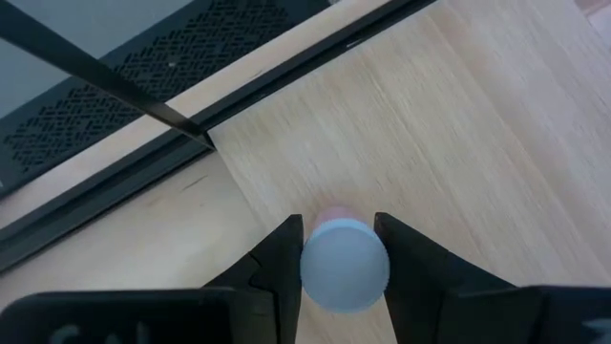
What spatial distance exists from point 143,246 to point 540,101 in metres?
0.24

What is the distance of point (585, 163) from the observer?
15.0cm

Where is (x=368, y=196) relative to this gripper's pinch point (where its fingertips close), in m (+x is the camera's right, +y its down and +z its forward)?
(0.020, -0.009, 0.044)

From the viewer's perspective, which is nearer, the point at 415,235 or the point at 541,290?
the point at 541,290

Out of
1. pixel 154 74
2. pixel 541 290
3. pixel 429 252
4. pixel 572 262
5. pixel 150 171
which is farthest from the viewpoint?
pixel 154 74

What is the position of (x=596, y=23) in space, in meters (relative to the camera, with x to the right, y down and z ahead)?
(0.187, -0.099, 0.200)

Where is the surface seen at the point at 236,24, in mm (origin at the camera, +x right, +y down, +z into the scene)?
(-117, -244, 499)

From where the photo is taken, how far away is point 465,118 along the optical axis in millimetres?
155

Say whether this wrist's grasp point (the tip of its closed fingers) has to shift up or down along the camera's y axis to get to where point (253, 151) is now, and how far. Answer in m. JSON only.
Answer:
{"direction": "up", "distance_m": 0.031}

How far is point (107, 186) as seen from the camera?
0.615ft

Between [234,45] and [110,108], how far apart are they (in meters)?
0.23

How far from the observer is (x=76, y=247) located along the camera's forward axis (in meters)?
0.20

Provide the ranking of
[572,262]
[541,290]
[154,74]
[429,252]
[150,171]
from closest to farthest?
[541,290]
[429,252]
[572,262]
[150,171]
[154,74]

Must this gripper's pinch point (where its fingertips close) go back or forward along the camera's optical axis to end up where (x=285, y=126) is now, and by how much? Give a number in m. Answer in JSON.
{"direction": "forward", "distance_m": 0.049}

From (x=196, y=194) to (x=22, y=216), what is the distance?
0.339 feet

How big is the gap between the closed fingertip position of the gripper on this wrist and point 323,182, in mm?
48

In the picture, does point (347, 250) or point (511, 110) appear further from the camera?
point (511, 110)

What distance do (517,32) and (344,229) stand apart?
0.489ft

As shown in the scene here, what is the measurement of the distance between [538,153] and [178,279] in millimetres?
216

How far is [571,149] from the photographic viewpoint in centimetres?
15.1

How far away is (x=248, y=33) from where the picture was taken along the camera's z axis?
19.53 inches

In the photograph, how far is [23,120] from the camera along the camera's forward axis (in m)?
0.52

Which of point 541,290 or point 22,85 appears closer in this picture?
point 541,290

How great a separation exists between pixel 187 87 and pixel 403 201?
0.45 m

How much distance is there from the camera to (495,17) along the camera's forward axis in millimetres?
159

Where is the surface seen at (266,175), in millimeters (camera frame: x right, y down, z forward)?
(-21, 0, 157)

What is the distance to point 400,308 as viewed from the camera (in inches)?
3.13
